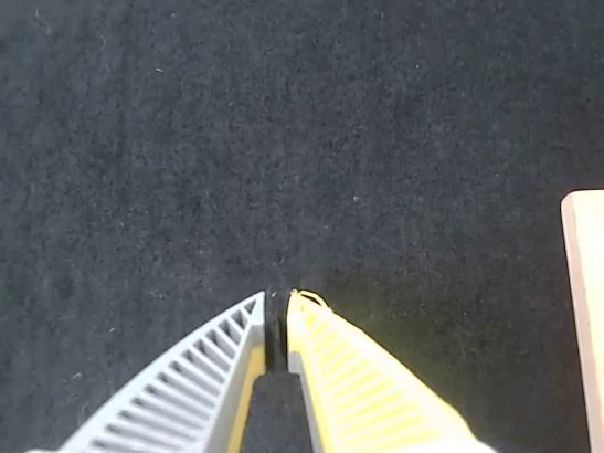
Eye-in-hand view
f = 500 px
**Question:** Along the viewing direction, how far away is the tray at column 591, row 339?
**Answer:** About 0.132 m.

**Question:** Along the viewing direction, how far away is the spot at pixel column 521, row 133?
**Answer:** About 0.157 m.

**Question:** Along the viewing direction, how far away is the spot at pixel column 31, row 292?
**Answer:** About 0.162 m.

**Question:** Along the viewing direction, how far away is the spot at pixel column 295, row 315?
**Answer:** About 0.126 m.

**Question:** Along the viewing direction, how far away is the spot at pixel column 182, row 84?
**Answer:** About 0.177 m.

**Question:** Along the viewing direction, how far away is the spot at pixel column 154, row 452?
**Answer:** About 0.079 m.

